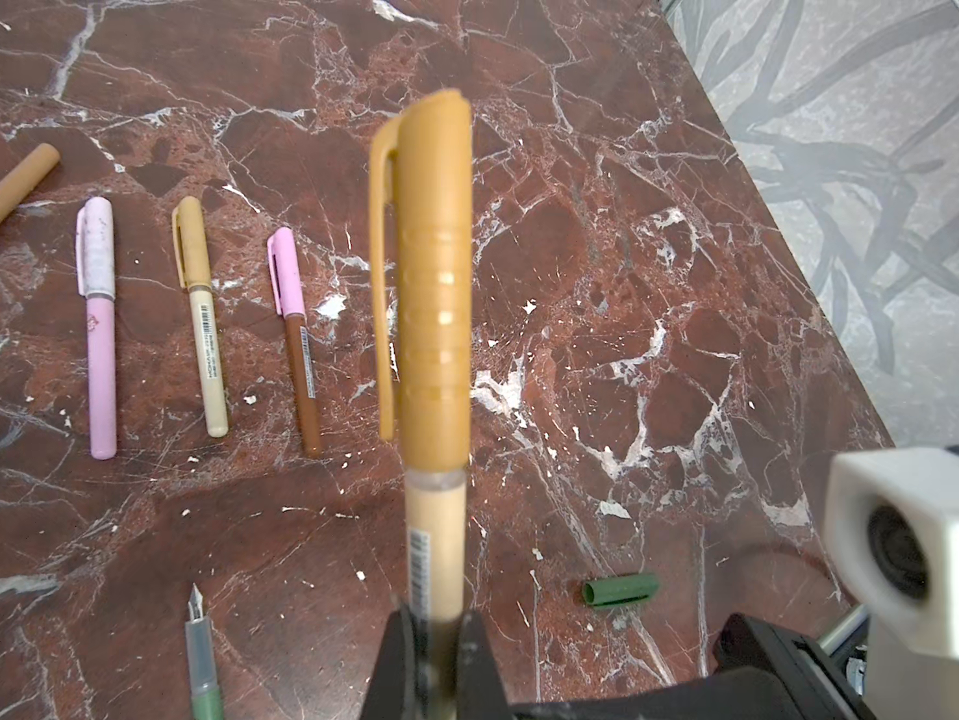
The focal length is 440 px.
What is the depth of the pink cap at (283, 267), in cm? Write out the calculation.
True span ≈ 5.4 cm
Endpoints: (277, 230), (291, 313)
Span in pixels = √((291 - 277)² + (313 - 230)²) = 84 px
Distance from the camera = focal length × true span / span in pixels = 440 × 5.4 / 84 = 28.3 cm
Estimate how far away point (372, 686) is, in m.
0.072
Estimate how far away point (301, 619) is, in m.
0.231
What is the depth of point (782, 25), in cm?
55.2
